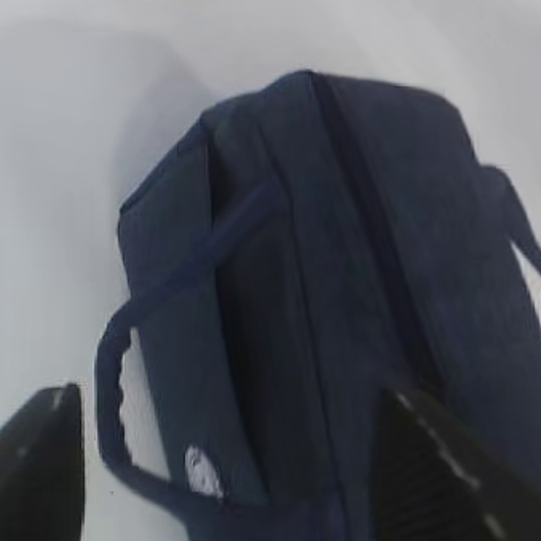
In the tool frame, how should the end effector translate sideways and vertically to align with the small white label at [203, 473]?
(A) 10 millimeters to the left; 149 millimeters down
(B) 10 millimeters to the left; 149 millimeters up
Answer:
A
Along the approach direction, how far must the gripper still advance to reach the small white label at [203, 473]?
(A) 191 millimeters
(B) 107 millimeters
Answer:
A
